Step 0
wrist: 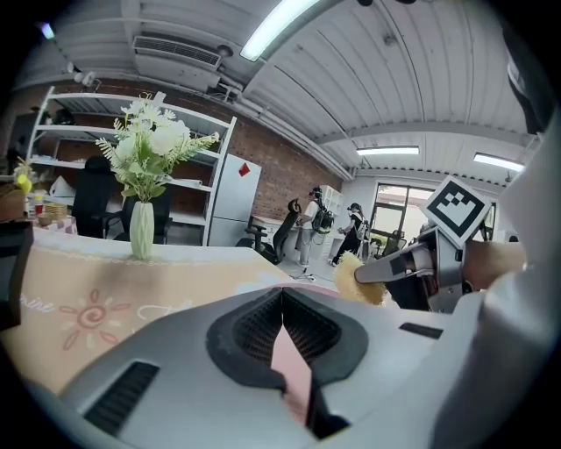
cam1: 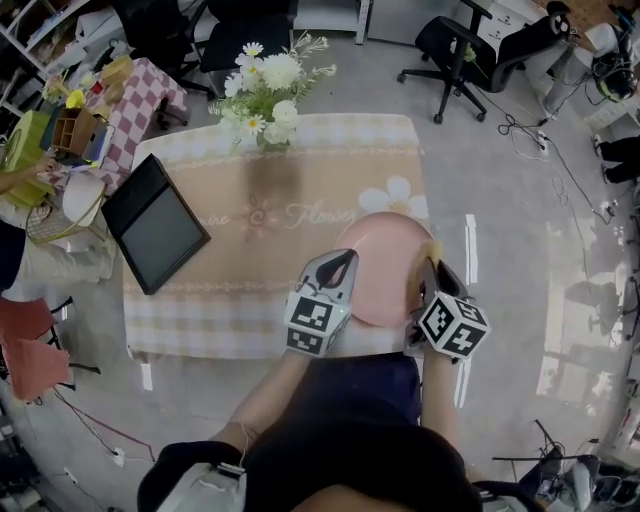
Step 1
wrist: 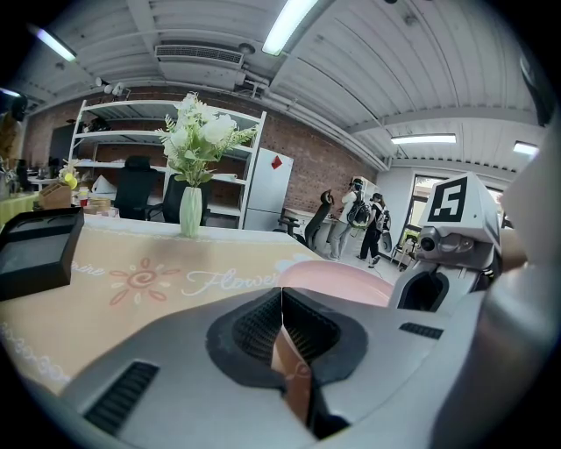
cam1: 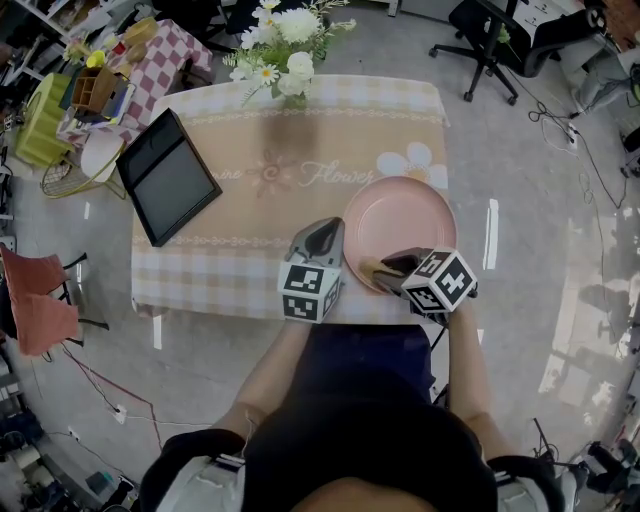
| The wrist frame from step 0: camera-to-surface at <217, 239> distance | 1.68 m. |
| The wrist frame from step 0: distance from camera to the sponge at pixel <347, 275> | 0.19 m. |
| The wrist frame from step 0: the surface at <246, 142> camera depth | 2.17 m. |
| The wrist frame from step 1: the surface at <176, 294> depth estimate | 0.14 m. |
